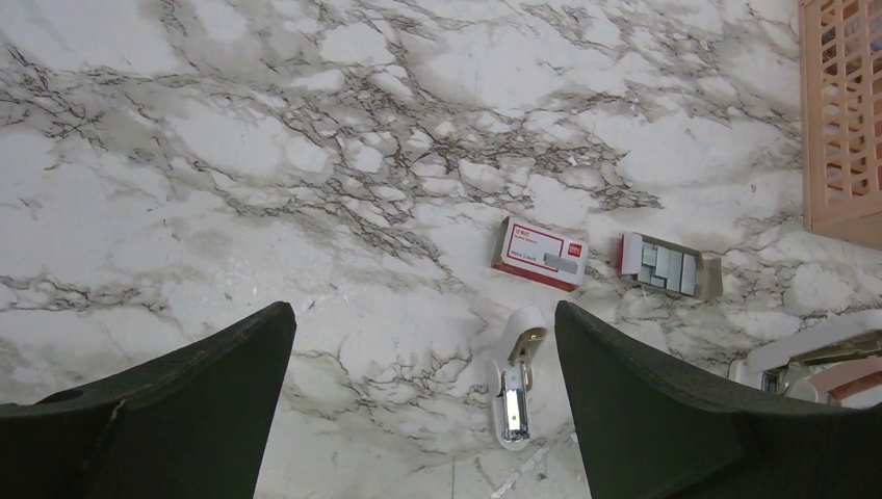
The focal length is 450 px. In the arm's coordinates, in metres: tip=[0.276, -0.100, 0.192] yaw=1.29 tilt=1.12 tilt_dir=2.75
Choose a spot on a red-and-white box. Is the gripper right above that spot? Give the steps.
Red-and-white box: at (540, 255)
Spot straight below the gripper: (377, 340)
Offset right in the picture ≈ 0.118 m
Offset up in the picture ≈ 0.062 m
Picture right, in the arm's axes = (cos(yaw), sin(yaw)) = (cos(1.29), sin(1.29)) = (0.277, 0.961)
Picture up, in the arm's axes = (-sin(yaw), cos(yaw)) = (-0.961, 0.277)
Move = offset right × picture right + offset up × picture up = 0.118 × (0.277, 0.961) + 0.062 × (-0.961, 0.277) = (-0.027, 0.131) m
Goal = tip + move = (0.276, -0.100) + (-0.027, 0.131) = (0.249, 0.031) m
Distance to move = √((-0.027)² + 0.131²) = 0.134 m
Lined up (within 0.02 m)? 0.134 ≥ 0.02, so no
